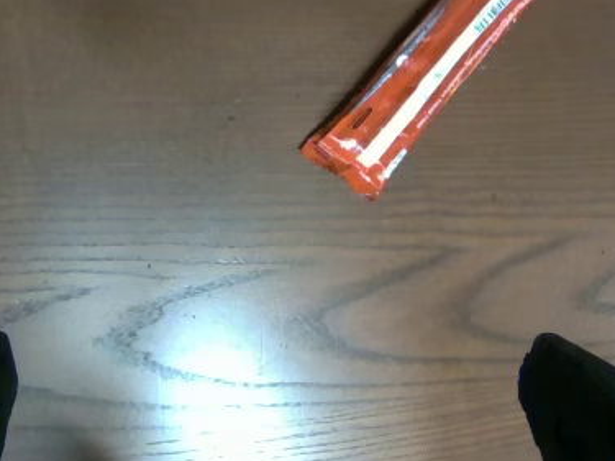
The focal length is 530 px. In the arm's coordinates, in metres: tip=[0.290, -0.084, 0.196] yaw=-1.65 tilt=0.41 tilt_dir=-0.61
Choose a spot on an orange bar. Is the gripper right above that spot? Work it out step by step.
Orange bar: pixel (433, 59)
Spot straight below the gripper: (182, 196)
Gap right in the picture: about 0.136 m
Gap up in the picture: about 0.077 m
Picture right, in the arm's axes = (cos(yaw), sin(yaw)) = (cos(-1.65), sin(-1.65)) = (-0.079, -0.997)
Picture up, in the arm's axes = (-sin(yaw), cos(yaw)) = (0.997, -0.079)
Move = gap right * picture right + gap up * picture up = 0.136 * (-0.079, -0.997) + 0.077 * (0.997, -0.079) = (0.066, -0.142) m
Target = tip + move = (0.290, -0.084) + (0.066, -0.142) = (0.356, -0.226) m
Distance to move = sqrt(0.066^2 + (-0.142)^2) = 0.157 m
Lined up (within 0.02 m)? 0.157 >= 0.02, so no
